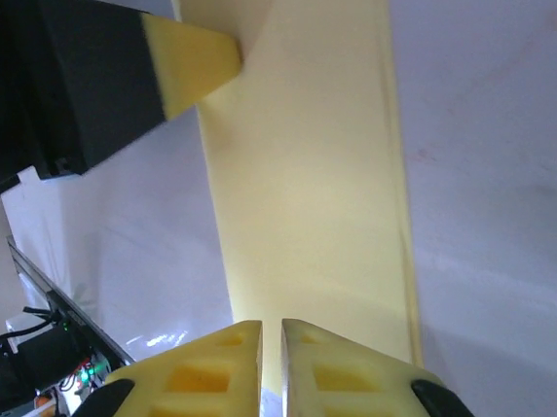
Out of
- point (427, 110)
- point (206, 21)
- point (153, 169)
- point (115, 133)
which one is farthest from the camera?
point (153, 169)

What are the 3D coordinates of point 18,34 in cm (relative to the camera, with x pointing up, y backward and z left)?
(5.7, -12.0, 8.5)

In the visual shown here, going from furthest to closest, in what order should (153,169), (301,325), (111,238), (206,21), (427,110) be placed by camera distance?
(111,238) > (153,169) > (206,21) > (427,110) > (301,325)

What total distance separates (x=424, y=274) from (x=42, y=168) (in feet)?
0.45

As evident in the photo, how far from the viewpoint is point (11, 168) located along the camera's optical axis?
0.13 m

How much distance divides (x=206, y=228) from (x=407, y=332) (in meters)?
0.11

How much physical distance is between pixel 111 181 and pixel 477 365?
0.25 m

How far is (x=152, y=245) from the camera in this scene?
0.26 metres

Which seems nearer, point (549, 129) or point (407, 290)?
point (549, 129)

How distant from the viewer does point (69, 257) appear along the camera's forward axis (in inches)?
16.30

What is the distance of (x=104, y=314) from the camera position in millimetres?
389

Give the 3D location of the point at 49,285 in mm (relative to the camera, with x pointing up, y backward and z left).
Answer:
(-112, -543, 333)

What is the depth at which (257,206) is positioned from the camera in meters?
0.17

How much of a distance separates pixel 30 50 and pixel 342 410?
0.455 feet

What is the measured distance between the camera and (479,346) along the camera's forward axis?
12.0 cm

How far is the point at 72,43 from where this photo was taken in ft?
0.39

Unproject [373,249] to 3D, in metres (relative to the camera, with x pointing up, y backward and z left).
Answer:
(-0.014, -0.136, -0.033)

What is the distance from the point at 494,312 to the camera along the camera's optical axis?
0.372ft

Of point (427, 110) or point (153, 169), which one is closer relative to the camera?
point (427, 110)

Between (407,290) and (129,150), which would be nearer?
(407,290)

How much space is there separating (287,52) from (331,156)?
0.04m

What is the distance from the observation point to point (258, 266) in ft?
0.60

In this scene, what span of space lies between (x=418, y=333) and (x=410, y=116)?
2.93 inches
